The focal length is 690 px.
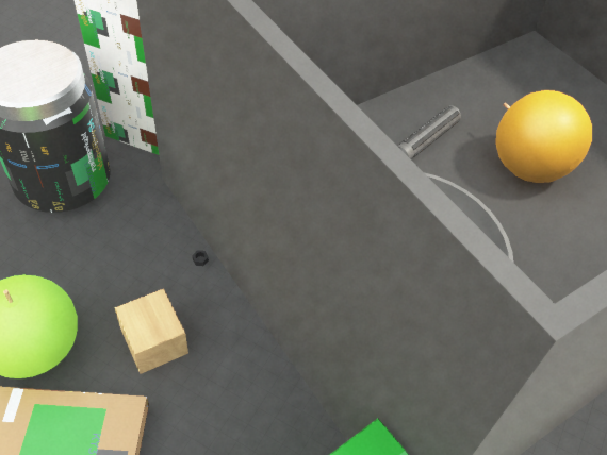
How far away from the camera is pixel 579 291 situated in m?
0.211

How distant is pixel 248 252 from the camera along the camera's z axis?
41.3cm

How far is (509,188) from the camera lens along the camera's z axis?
0.531 m

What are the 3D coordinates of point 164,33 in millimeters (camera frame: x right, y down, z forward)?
(-77, -107, 378)

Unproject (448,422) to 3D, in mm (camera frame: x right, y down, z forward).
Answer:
(59, 80, 281)

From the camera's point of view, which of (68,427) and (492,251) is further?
(68,427)

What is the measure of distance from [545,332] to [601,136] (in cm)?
42.6

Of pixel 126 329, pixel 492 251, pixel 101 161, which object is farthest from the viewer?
pixel 101 161

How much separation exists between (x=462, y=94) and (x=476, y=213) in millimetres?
157

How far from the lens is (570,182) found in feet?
1.768

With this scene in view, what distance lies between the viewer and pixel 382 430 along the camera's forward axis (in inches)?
13.07

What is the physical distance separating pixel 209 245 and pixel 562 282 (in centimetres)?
24.9

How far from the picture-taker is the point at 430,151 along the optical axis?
21.65 inches

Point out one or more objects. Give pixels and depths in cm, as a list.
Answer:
- block (151, 331): 40.9 cm
- jar (44, 124): 42.4 cm

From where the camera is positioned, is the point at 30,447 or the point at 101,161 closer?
the point at 30,447

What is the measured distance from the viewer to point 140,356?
405 mm

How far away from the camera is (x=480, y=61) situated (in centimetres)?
62.6

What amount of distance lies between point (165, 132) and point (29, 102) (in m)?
0.087
